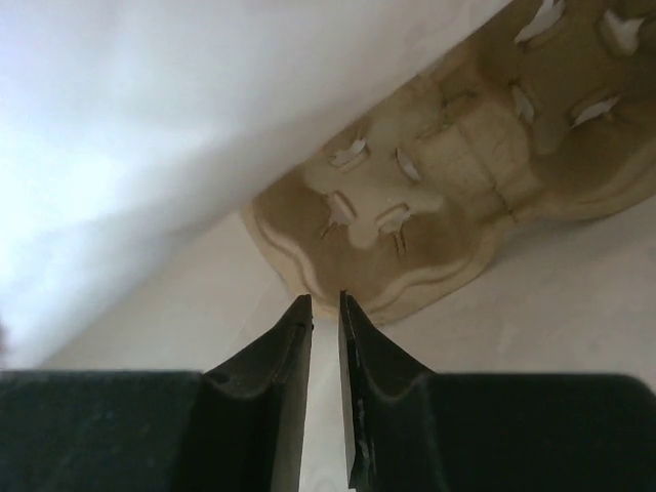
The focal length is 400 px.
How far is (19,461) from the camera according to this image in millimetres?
29

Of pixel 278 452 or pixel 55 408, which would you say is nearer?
pixel 55 408

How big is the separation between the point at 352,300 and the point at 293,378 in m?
0.06

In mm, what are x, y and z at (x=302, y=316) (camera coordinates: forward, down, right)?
(118, 19, -7)

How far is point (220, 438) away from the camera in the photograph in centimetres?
4.1

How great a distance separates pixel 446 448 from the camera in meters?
0.03

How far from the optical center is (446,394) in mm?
32

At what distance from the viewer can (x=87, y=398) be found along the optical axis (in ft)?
0.11

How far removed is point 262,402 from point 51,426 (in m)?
0.02

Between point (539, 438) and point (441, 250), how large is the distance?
0.15 m

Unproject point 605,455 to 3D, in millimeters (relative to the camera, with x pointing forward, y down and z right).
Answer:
(29, 15, 20)

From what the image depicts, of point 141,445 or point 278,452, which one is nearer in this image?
point 141,445

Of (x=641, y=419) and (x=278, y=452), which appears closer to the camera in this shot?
(x=641, y=419)

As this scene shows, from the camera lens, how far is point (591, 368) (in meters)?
0.14

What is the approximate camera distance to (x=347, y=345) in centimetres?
9.7

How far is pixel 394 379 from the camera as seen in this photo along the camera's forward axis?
2.87 inches
